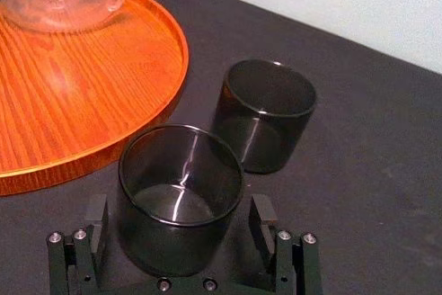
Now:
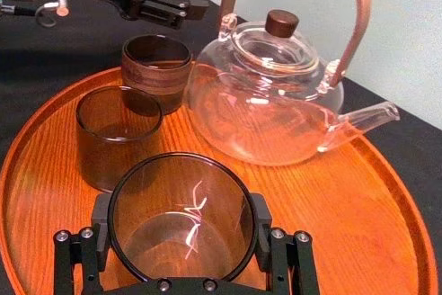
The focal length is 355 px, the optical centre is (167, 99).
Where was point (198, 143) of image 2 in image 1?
[12, 30]
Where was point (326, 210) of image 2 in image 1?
[119, 52]
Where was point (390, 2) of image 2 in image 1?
out of view
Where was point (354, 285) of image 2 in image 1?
[132, 91]
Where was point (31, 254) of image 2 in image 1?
out of view
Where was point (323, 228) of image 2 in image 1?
[114, 64]
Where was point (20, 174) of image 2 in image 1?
out of view
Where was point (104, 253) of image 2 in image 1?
on the gripper
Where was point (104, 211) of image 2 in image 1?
on the gripper
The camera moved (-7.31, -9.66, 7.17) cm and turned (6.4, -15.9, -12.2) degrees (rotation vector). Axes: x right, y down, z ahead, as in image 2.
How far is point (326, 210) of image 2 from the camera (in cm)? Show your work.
Same point in image 1: (119, 52)
Lens distortion: small
With the camera's turn undone = (119, 52) rotated by (-6.4, 15.9, 12.2) degrees = (224, 93)
Shift in y = 93 - 210 = -117 px
Pixels from centre = 93 - 99 = -6 px
Depth = (focal length × move down - pixels from centre × move ahead) / shift = (355 × (-9.66) - (-6) × 7.17) / (-117) = (-3429.3 - (-43.02)) / (-117) = -3386.28 / (-117) = 28.9 cm
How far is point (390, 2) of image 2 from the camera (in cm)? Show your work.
Same point in image 1: out of view, so can't triangulate
Depth by eye ≈ 42.4 cm
